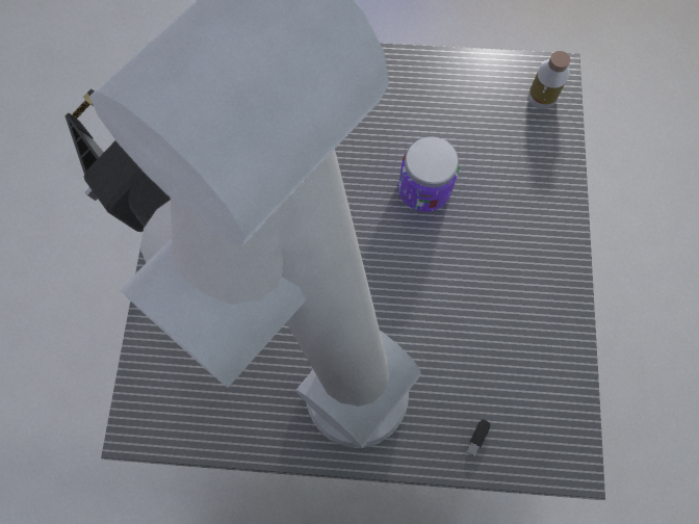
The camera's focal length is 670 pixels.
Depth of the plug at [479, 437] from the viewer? 0.94 m
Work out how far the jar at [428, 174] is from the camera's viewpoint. 0.98 m
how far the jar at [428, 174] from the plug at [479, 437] 0.38 m
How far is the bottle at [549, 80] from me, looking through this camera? 1.07 m
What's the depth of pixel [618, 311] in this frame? 1.86 m
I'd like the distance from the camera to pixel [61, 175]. 1.98 m
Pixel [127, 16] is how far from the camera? 2.18 m
